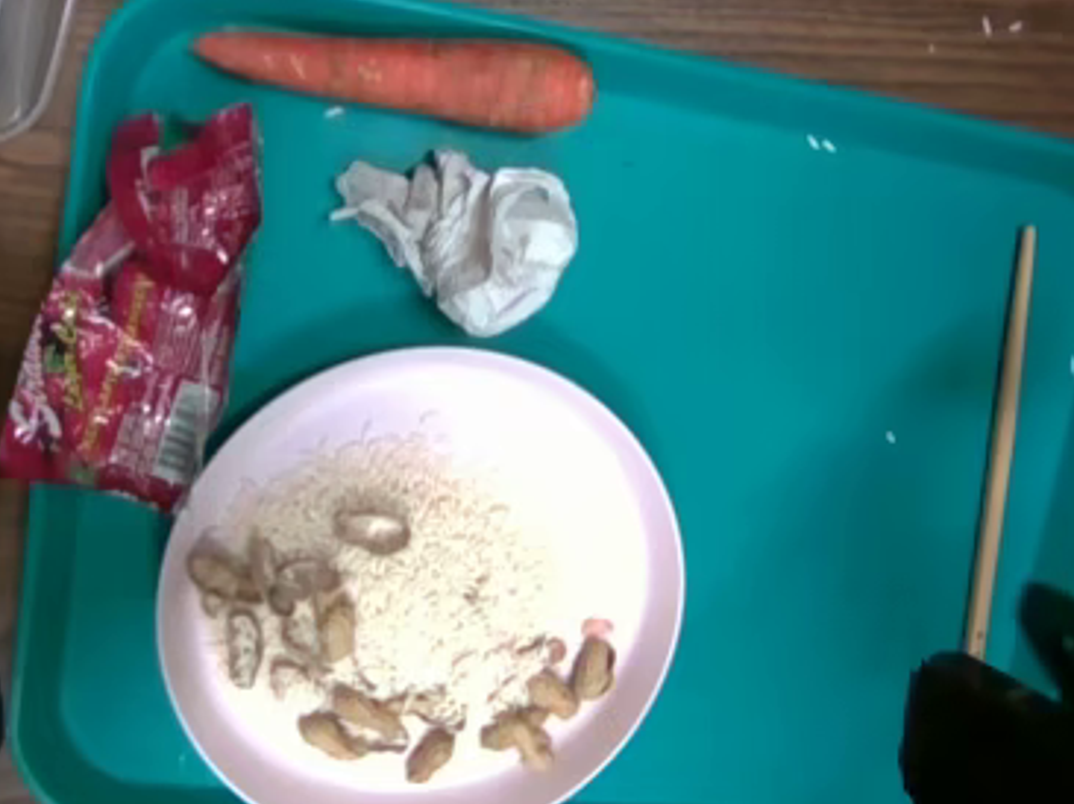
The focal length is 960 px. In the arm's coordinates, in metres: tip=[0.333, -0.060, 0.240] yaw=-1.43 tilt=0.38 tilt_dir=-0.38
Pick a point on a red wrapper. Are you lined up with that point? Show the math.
Red wrapper: at (121, 388)
Going straight down, the gripper lands at: (311, 360)
Gap right in the image: about -0.061 m
Gap up in the image: about -0.005 m
Image right, in the arm's axes = (cos(yaw), sin(yaw)) = (cos(-1.43), sin(-1.43)) = (0.140, -0.990)
Image up, in the arm's axes = (-sin(yaw), cos(yaw)) = (0.990, 0.140)
Move = gap right * image right + gap up * image up = -0.061 * (0.140, -0.990) + (-0.005) * (0.990, 0.140) = (-0.013, 0.060) m
New position = tip + move = (0.333, -0.060) + (-0.013, 0.060) = (0.320, 0.000) m
Length of the move = sqrt((-0.013)^2 + 0.060^2) = 0.061 m
Lined up (within 0.02 m)? 0.061 >= 0.02, so no
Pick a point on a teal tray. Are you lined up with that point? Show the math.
Teal tray: at (776, 318)
Going straight down, the gripper lands at: (311, 360)
Gap right in the image: about 0.176 m
Gap up in the image: about 0.013 m
Image right, in the arm's axes = (cos(yaw), sin(yaw)) = (cos(-1.43), sin(-1.43)) = (0.140, -0.990)
Image up, in the arm's axes = (-sin(yaw), cos(yaw)) = (0.990, 0.140)
Move = gap right * image right + gap up * image up = 0.176 * (0.140, -0.990) + 0.013 * (0.990, 0.140) = (0.038, -0.172) m
New position = tip + move = (0.333, -0.060) + (0.038, -0.172) = (0.371, -0.232) m
Length of the move = sqrt(0.038^2 + (-0.172)^2) = 0.176 m
Lined up (within 0.02 m)? 0.176 >= 0.02, so no
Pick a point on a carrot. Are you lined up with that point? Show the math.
Carrot: at (514, 86)
Going straight down, the gripper lands at: (311, 360)
Gap right in the image: about 0.063 m
Gap up in the image: about 0.091 m
Image right, in the arm's axes = (cos(yaw), sin(yaw)) = (cos(-1.43), sin(-1.43)) = (0.140, -0.990)
Image up, in the arm's axes = (-sin(yaw), cos(yaw)) = (0.990, 0.140)
Move = gap right * image right + gap up * image up = 0.063 * (0.140, -0.990) + 0.091 * (0.990, 0.140) = (0.099, -0.050) m
New position = tip + move = (0.333, -0.060) + (0.099, -0.050) = (0.432, -0.110) m
Length of the move = sqrt(0.099^2 + (-0.050)^2) = 0.111 m
Lined up (within 0.02 m)? 0.111 >= 0.02, so no
